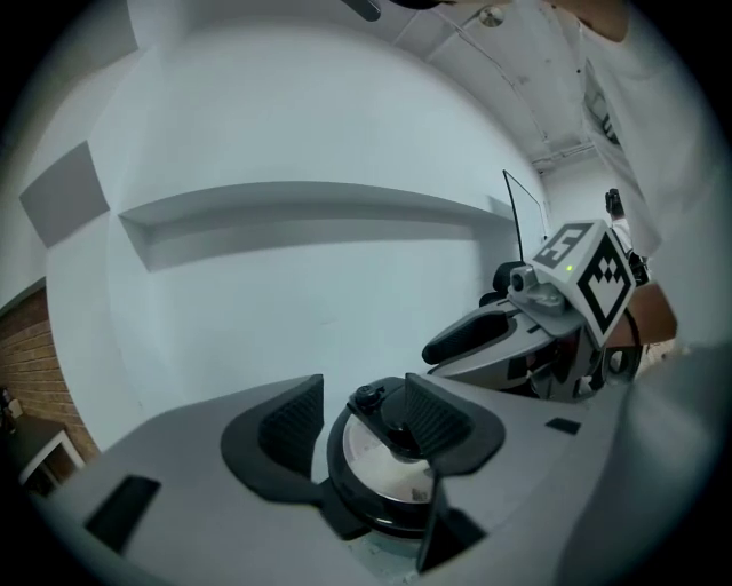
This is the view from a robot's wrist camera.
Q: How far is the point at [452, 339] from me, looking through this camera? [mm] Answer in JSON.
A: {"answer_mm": 172}
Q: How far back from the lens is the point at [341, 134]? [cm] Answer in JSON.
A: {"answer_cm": 45.8}
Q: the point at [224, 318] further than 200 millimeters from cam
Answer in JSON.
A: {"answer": true}
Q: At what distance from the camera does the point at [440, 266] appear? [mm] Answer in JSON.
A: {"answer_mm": 882}
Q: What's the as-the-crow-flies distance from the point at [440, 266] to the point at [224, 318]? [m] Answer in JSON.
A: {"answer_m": 0.977}
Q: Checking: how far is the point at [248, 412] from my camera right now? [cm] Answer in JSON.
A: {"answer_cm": 4.7}
